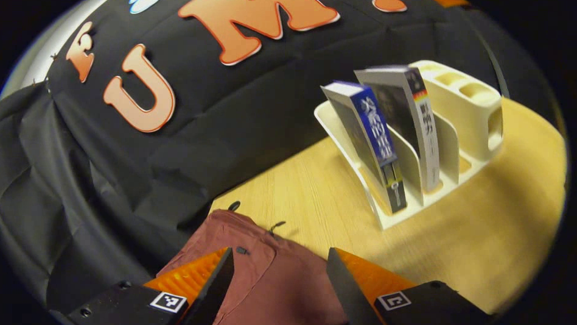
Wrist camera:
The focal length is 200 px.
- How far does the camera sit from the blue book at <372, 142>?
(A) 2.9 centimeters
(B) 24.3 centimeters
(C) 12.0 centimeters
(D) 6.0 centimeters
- B
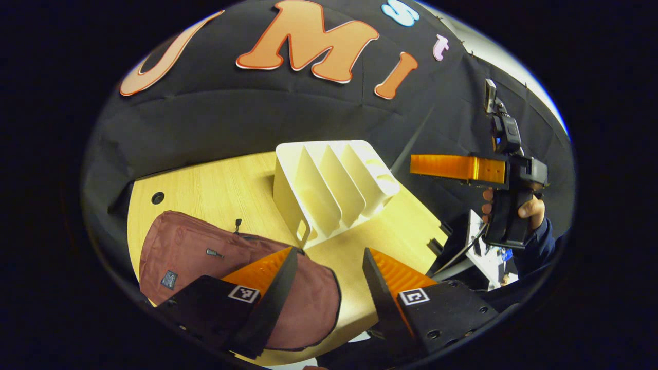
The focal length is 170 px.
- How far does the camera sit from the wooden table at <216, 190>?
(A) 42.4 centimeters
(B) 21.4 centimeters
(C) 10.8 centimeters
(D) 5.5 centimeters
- A
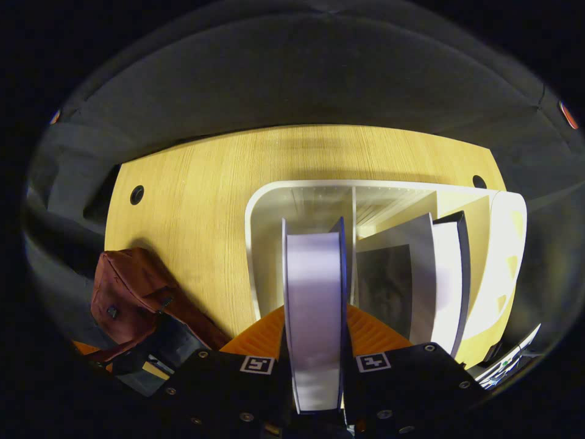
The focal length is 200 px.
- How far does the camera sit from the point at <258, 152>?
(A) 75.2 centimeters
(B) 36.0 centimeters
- B
